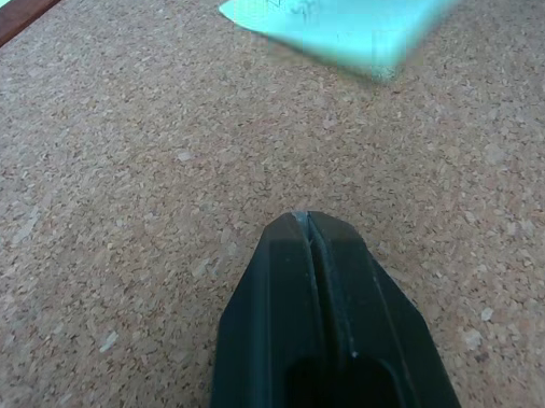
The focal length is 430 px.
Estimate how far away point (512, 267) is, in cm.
9.6
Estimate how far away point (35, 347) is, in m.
0.09
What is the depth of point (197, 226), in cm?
10.7
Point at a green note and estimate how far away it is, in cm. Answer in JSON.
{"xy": [343, 13], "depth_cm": 15.7}
